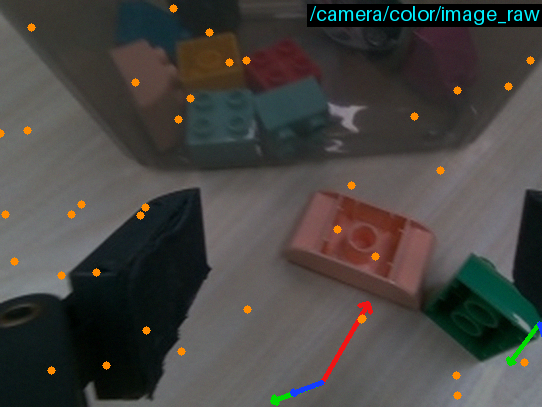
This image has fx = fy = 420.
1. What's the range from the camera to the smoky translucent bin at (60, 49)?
The smoky translucent bin at (60, 49) sits about 5.8 in away.
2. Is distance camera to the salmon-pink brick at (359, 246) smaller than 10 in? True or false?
true
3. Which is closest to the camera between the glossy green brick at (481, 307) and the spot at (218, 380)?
The glossy green brick at (481, 307) is nearer the lens.
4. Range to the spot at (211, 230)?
About 8.2 in from the camera.
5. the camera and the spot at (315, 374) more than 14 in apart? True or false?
false
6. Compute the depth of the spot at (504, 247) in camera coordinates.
The camera is 7.5 in from the spot at (504, 247).
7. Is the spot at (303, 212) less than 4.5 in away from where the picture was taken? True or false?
false
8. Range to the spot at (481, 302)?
Approximately 5.5 in.
